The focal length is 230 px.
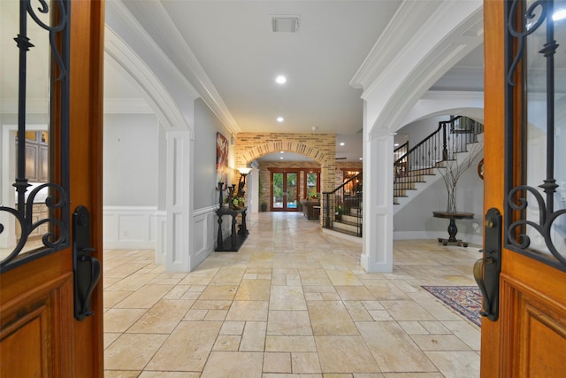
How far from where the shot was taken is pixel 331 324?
2049mm

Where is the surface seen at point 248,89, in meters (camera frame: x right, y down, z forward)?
(-0.59, -1.66, 3.81)

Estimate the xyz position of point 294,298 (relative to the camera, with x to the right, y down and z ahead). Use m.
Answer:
(0.13, 1.22, 2.52)

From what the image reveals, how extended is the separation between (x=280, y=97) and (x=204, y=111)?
1386mm

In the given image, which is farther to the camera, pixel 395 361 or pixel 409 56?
pixel 409 56

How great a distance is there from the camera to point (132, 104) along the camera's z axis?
4332 millimetres

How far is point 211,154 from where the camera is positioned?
4441 millimetres

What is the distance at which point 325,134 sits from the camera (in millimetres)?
6730

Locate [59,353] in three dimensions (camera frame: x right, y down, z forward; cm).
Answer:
(-67, 49, 68)

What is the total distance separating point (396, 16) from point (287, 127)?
4052 mm

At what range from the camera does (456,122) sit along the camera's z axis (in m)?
6.16

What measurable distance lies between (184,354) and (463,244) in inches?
220

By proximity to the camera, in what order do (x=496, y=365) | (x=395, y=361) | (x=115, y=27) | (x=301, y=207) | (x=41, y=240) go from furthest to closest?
(x=301, y=207) > (x=115, y=27) > (x=395, y=361) > (x=496, y=365) > (x=41, y=240)

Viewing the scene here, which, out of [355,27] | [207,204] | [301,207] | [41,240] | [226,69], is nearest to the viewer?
[41,240]

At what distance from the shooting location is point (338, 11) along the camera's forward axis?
6.86 feet

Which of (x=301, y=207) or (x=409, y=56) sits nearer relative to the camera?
(x=409, y=56)

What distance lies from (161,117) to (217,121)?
5.76ft

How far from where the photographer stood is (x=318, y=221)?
349 inches

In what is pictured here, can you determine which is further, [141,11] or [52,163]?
[141,11]

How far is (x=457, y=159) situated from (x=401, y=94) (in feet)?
11.5

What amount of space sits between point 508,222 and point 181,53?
3.27 m

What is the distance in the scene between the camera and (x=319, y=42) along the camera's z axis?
2.53 meters

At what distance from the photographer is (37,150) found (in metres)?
0.65
